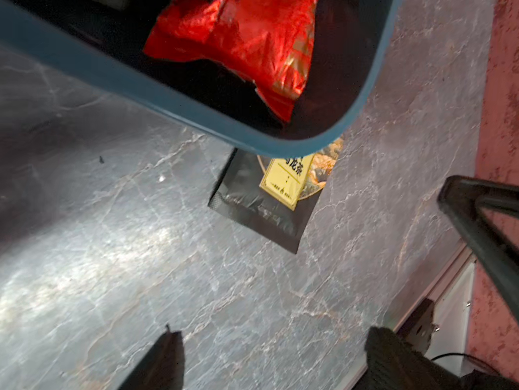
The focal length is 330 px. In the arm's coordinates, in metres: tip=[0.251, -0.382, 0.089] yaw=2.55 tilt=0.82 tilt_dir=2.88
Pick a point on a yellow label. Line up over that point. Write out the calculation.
Yellow label: at (288, 171)
Spot straight below the gripper: (153, 250)
Error right in the image ~ 0.080 m
Error up in the image ~ 0.019 m
Image right, in the arm's axes = (cos(yaw), sin(yaw)) = (cos(2.55), sin(2.55)) = (-0.830, 0.558)
Image up, in the arm's axes = (-sin(yaw), cos(yaw)) = (-0.558, -0.830)
Move = error right * image right + error up * image up = 0.080 * (-0.830, 0.558) + 0.019 * (-0.558, -0.830) = (-0.077, 0.029) m
Goal = tip + move = (0.251, -0.382) + (-0.077, 0.029) = (0.174, -0.353) m
Length of the move = sqrt((-0.077)**2 + 0.029**2) = 0.082 m
Lined up before moving (within 0.02 m)? 0.082 >= 0.02, so no
